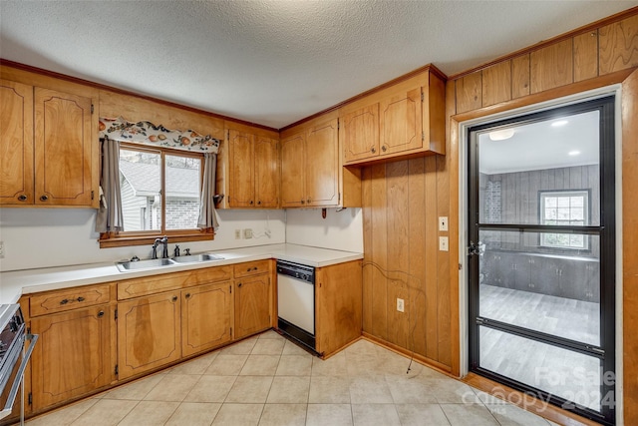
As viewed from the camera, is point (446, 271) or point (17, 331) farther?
point (446, 271)

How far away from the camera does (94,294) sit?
6.39ft

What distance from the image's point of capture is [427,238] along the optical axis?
92.5 inches

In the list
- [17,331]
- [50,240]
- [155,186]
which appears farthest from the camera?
[155,186]

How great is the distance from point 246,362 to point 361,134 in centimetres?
231

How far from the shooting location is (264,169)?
3340mm

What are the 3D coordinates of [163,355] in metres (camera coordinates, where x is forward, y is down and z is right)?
(2.26, 1.19, -1.29)

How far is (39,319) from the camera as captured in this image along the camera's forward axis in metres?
1.75

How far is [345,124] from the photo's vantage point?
2.67 meters

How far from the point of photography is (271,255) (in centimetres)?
297

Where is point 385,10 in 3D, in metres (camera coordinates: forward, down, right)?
(1.46, -1.09, 0.36)

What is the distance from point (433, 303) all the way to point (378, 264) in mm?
620

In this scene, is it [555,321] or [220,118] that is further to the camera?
[220,118]

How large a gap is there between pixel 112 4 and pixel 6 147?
4.46 feet

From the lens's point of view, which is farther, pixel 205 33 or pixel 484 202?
pixel 484 202

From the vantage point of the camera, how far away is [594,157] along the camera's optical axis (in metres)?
1.70

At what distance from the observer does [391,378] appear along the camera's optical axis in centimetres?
217

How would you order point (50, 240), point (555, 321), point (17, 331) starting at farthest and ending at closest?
point (50, 240) → point (555, 321) → point (17, 331)

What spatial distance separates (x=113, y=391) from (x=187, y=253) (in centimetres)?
127

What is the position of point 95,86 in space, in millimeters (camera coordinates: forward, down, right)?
(2229, -1038, -1835)

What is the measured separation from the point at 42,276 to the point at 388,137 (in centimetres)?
282

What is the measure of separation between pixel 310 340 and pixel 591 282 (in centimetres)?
213

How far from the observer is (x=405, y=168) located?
2514 millimetres
